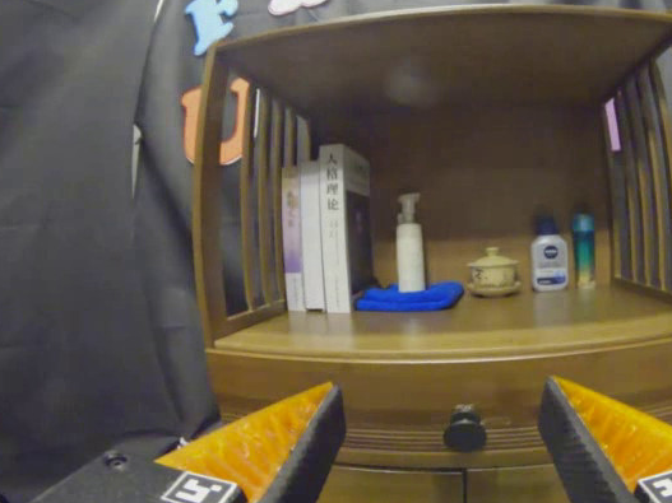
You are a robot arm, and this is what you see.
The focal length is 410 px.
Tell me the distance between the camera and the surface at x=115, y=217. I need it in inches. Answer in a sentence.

It's roughly 43.1 in from the lens.

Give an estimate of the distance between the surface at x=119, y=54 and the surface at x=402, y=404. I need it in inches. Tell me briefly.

53.4 in or so.

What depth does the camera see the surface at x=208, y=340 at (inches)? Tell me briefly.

About 16.9 in.

